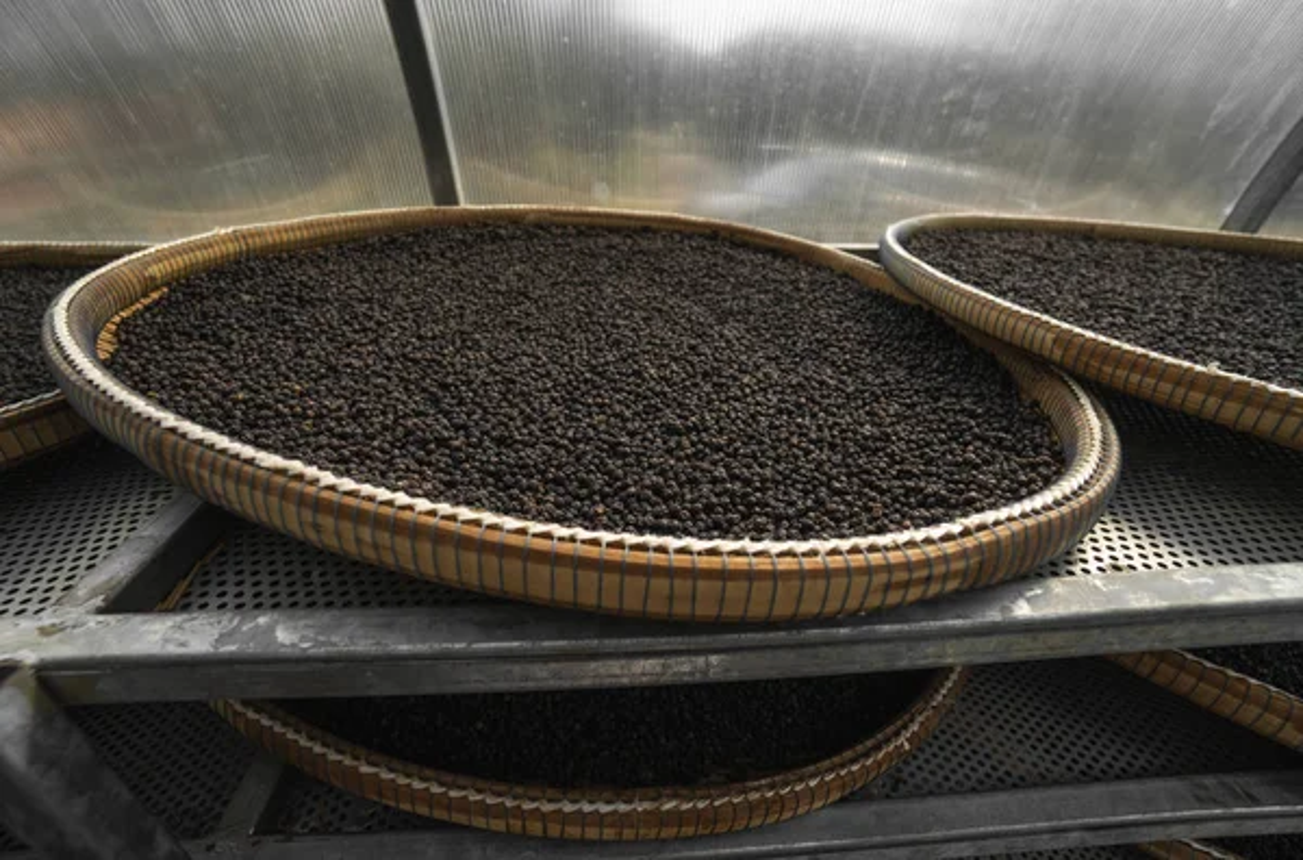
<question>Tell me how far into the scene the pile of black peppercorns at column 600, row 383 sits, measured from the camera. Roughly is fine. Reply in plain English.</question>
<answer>The pile of black peppercorns at column 600, row 383 sits 719 millimeters from the camera.</answer>
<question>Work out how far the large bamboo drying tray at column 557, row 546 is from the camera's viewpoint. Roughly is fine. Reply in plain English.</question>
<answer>Looking through the camera, the large bamboo drying tray at column 557, row 546 is about 480 millimeters away.</answer>
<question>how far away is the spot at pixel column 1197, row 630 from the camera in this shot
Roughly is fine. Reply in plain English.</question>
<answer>Relative to the camera, the spot at pixel column 1197, row 630 sits at a depth of 589 millimeters.</answer>
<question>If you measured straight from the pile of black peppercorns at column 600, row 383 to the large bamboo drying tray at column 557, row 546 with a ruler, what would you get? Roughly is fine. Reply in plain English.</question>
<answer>The straight-line distance between the pile of black peppercorns at column 600, row 383 and the large bamboo drying tray at column 557, row 546 is 263 millimeters.</answer>
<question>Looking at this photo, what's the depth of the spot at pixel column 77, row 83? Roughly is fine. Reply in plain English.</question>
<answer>The image puts the spot at pixel column 77, row 83 at a depth of 1044 millimeters.</answer>
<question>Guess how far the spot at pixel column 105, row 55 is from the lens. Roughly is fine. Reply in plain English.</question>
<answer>The spot at pixel column 105, row 55 has a depth from the camera of 1029 millimeters.</answer>
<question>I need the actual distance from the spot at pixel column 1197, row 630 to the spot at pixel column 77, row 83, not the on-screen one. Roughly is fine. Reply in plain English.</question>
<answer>From the spot at pixel column 1197, row 630 to the spot at pixel column 77, row 83 it is 1364 millimeters.</answer>
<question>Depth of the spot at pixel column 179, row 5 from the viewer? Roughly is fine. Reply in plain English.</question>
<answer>The image puts the spot at pixel column 179, row 5 at a depth of 1007 millimeters.</answer>
